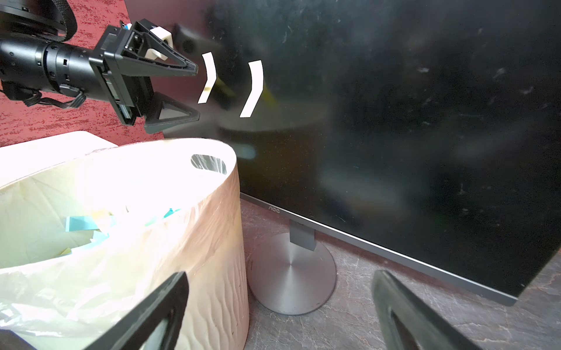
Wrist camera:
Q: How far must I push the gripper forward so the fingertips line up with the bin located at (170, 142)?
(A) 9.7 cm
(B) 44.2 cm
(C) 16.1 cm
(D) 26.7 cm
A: D
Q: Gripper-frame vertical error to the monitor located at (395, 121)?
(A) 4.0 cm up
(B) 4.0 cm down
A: A
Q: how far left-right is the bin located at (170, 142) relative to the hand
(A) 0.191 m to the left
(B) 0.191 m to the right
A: A
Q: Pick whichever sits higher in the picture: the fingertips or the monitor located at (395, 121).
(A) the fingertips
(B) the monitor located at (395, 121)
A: B
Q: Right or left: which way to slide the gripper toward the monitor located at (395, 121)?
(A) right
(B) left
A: A
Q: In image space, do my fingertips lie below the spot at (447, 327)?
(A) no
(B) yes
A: A
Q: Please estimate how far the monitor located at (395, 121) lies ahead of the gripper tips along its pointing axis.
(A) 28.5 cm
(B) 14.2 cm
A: B
